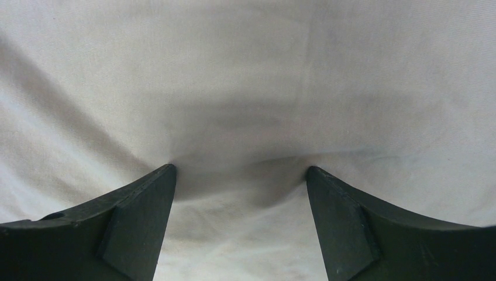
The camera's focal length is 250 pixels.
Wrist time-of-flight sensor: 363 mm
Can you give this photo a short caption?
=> Gripper over pale, wrinkled fabric
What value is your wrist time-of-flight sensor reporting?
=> My wrist time-of-flight sensor reads 363 mm.
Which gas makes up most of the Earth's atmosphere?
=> Nitrogen
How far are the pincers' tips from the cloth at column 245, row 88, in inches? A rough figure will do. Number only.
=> 2
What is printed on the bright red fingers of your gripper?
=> My gripper's fingers are black rather than red, and I can't see any printing on them.
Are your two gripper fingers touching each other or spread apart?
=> Spread apart
